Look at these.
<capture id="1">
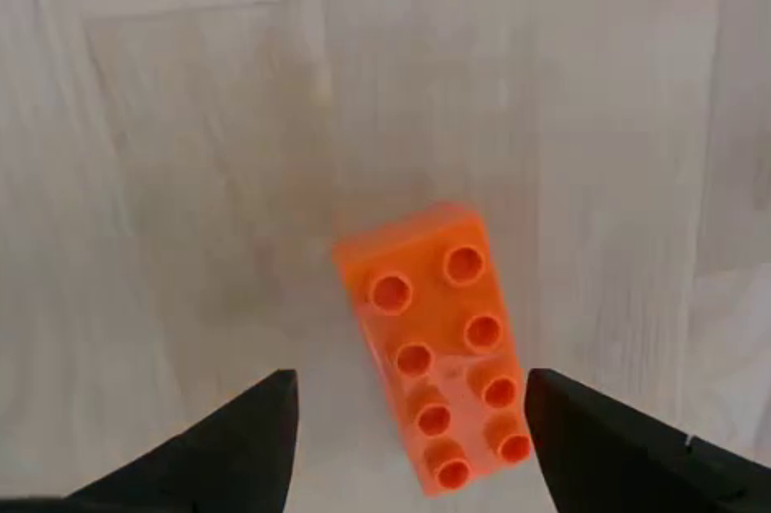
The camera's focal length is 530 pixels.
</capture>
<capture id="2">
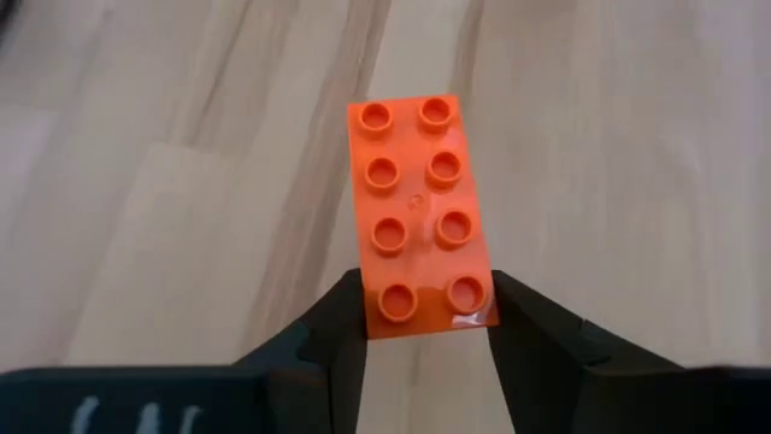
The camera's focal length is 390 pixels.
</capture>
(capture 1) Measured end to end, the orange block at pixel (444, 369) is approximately 6.2 cm.
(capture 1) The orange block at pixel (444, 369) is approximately 2.9 cm in width.
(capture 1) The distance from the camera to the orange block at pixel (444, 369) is 11.3 cm.
